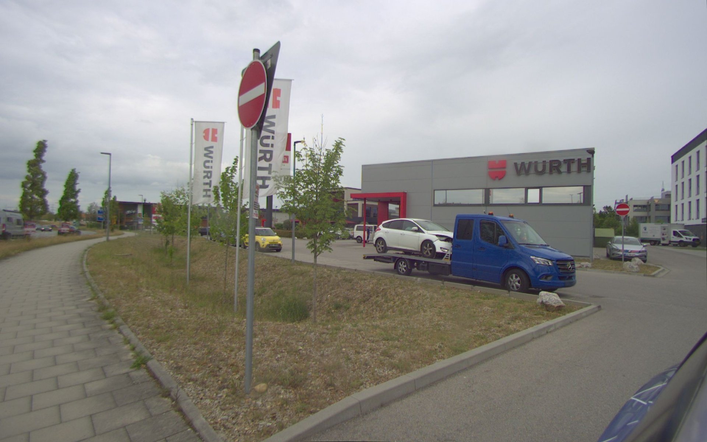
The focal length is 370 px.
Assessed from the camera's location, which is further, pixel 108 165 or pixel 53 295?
pixel 108 165

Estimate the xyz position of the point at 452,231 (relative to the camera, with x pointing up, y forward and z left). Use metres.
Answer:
(-0.52, 13.06, -3.70)

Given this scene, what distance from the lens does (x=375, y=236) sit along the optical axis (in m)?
15.6

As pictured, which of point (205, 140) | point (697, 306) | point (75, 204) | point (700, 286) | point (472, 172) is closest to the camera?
point (697, 306)

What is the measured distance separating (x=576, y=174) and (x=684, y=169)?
51710mm

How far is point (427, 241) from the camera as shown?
13.1 meters

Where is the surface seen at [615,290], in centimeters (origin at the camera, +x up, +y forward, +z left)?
(-217, 1112, -812)

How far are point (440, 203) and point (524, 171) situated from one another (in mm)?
6012

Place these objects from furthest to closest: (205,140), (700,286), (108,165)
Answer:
(108,165) → (205,140) → (700,286)

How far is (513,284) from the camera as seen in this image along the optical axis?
10371 millimetres

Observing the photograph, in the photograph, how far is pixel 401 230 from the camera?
14.3 metres

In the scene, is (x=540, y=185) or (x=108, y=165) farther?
(x=108, y=165)

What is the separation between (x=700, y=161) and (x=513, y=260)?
59350 millimetres

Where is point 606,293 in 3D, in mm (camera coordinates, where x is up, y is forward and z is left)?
(-2162, 10754, -7583)

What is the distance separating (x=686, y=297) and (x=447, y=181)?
1774 centimetres

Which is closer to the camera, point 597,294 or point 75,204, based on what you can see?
point 597,294

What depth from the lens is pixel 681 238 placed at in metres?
45.9

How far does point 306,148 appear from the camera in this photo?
9.92 meters

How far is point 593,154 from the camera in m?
22.3

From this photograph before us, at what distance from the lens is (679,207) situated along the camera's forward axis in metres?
59.9

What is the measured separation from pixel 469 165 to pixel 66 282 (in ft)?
78.5

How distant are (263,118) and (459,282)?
31.1 ft

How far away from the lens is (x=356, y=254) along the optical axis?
75.4 ft
